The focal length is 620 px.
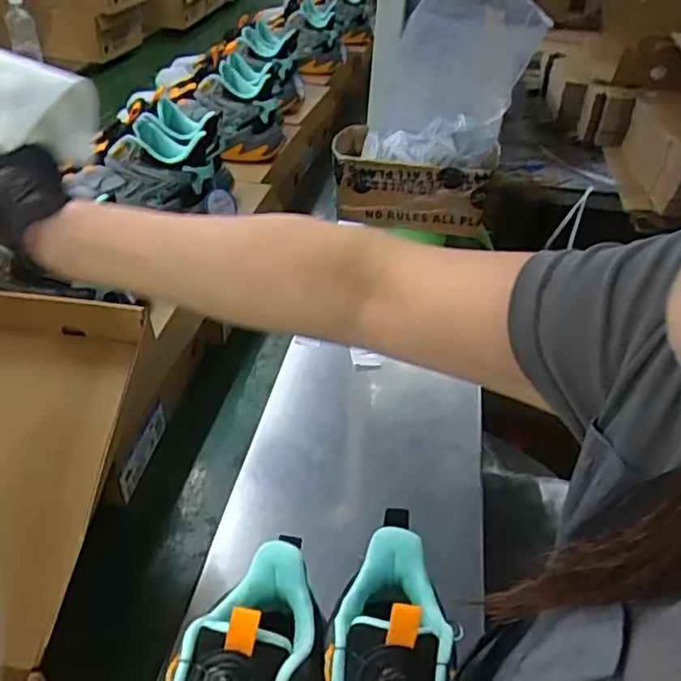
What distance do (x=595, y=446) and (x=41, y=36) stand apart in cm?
197.2

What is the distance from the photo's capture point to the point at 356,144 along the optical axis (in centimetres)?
102.0

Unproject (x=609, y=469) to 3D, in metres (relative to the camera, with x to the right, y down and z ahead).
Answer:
(0.121, 0.058, 0.279)

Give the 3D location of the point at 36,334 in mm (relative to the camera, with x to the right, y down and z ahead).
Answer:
(-256, -5, 522)

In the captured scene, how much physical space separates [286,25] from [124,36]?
85.6cm

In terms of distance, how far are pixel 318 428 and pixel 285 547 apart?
258 millimetres

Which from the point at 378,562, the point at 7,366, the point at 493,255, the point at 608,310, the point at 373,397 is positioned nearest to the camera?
the point at 608,310

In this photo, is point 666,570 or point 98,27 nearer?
point 666,570

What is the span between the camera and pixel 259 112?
95.6cm

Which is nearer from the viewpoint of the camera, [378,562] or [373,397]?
[378,562]

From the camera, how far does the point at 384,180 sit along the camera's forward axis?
89.1 cm

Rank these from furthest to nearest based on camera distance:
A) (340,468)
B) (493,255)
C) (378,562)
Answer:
1. (340,468)
2. (378,562)
3. (493,255)

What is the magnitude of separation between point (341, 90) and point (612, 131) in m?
0.60

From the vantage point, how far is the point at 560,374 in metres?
0.29

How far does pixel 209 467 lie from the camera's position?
0.65 metres

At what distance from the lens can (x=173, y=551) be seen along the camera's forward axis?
23.14 inches

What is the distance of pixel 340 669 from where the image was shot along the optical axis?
350 millimetres

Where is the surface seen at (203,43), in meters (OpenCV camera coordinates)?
(-0.569, -1.237, 2.575)

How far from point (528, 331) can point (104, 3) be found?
6.272 feet

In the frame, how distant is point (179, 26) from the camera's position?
238.1 centimetres

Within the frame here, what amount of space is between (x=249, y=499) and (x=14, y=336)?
251mm

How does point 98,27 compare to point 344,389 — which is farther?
point 98,27

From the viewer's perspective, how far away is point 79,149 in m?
0.45
